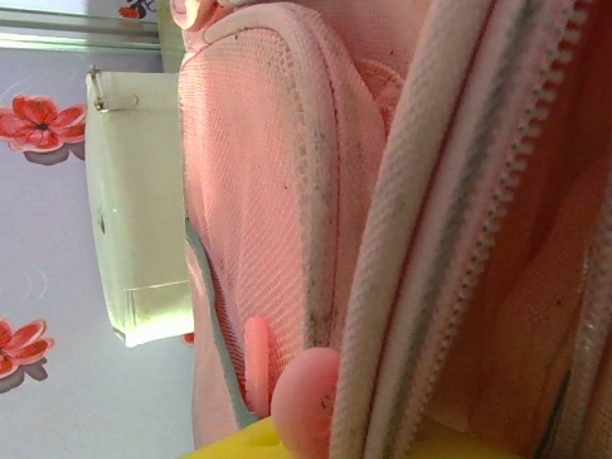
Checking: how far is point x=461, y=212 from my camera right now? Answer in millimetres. Somewhere near 59 millimetres.
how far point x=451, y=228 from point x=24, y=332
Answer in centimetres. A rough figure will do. My estimate is 65 centimetres.
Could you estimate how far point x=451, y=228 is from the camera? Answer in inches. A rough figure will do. About 2 inches.
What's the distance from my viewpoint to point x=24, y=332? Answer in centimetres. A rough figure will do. The camera is 59 centimetres from point x=24, y=332.
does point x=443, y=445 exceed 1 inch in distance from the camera yes
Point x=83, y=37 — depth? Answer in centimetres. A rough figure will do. It's about 65 centimetres away.
